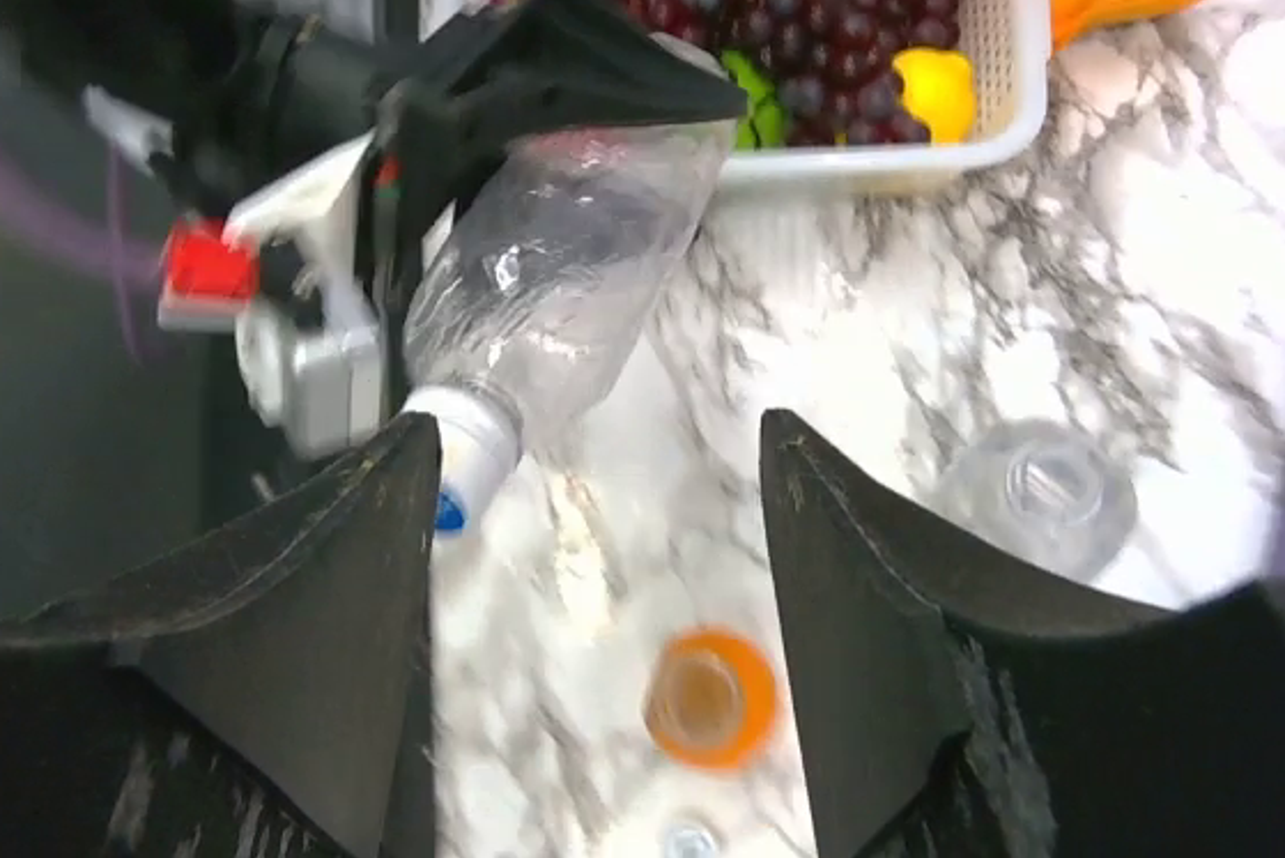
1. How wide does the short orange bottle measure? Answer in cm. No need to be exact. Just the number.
7
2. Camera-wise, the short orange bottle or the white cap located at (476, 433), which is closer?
white cap
